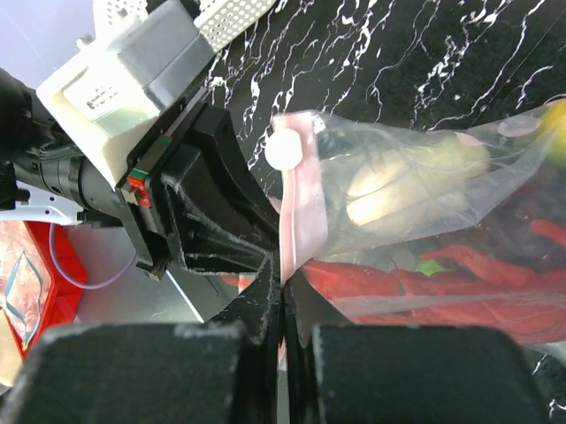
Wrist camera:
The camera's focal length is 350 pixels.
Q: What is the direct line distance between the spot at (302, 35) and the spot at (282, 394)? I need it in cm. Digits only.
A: 44.7
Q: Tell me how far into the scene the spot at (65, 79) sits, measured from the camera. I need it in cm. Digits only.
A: 12.1
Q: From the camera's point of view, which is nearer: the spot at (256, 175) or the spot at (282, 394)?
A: spot at (282, 394)
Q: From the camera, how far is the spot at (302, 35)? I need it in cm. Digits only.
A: 44.0
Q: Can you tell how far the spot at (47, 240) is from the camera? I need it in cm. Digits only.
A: 75.6
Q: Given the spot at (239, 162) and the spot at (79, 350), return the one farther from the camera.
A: spot at (239, 162)
